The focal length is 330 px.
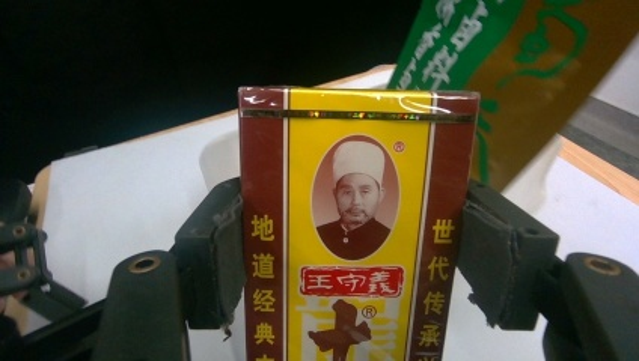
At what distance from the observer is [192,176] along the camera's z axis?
0.35 metres

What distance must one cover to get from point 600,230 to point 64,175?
534 millimetres

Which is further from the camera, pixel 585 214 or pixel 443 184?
pixel 585 214

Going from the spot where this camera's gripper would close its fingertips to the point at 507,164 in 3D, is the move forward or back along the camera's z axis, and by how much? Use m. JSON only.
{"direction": "forward", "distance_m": 0.028}

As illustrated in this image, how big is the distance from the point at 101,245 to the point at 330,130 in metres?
0.30

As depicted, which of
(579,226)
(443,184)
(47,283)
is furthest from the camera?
(579,226)

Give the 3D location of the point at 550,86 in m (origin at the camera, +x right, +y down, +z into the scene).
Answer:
(0.087, -0.035, 0.122)

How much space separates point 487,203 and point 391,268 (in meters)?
0.03

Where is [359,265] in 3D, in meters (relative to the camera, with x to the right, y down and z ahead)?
(0.011, 0.023, 0.089)

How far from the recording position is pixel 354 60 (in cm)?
143.5

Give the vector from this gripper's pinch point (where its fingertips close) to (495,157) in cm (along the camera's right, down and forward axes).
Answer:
(7.0, -1.7, 3.3)

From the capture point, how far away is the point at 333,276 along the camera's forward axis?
9.0 centimetres

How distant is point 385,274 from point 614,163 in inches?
62.48

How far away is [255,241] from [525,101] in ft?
0.39

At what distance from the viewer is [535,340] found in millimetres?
219

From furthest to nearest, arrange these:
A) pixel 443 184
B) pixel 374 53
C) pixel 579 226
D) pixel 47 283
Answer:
pixel 374 53 > pixel 579 226 > pixel 47 283 > pixel 443 184

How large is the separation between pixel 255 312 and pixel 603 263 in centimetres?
8.1

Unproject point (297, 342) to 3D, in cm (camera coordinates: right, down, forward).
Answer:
(-0.6, 4.7, 9.4)

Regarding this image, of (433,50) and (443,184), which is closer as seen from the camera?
(443,184)

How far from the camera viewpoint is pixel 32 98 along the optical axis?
0.93 m

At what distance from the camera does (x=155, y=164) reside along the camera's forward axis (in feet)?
1.22

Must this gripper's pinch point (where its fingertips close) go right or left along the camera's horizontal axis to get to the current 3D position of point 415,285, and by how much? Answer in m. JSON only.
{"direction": "right", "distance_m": 0.018}

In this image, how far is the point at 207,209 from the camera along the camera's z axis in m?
0.08

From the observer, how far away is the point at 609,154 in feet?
4.15

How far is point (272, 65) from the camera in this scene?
4.143 ft

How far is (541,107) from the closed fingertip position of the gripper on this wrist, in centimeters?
8.5

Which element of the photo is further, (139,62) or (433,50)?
(139,62)
